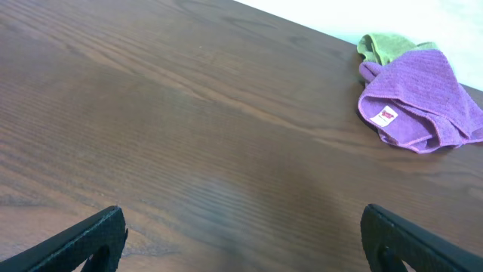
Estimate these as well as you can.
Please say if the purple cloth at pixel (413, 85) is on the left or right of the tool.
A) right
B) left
A

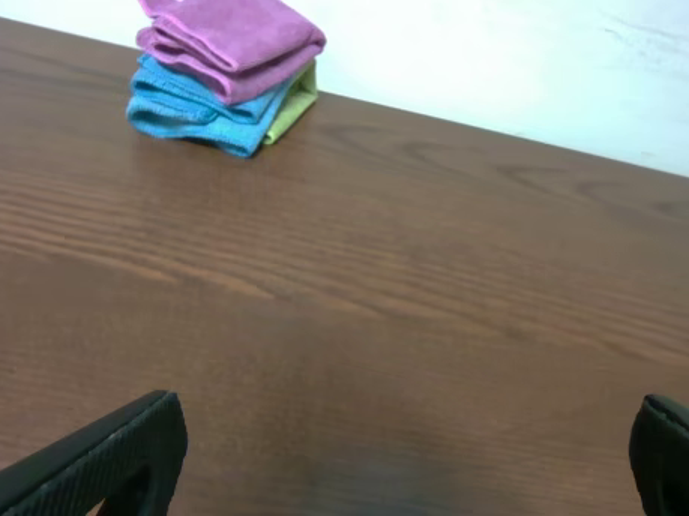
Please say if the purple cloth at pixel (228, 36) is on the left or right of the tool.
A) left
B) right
A

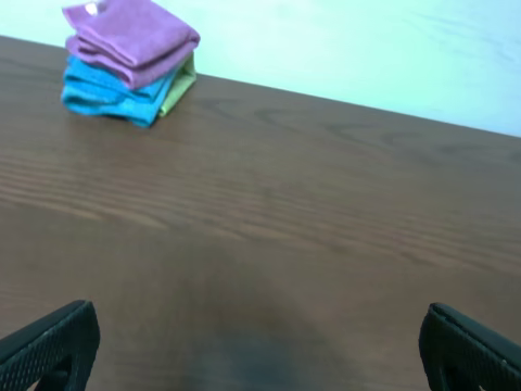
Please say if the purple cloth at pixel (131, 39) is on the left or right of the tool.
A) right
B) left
B

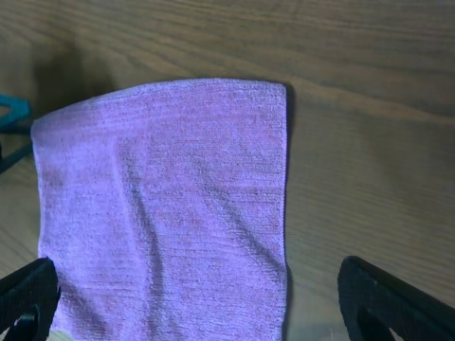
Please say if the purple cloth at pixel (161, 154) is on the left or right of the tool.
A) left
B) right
A

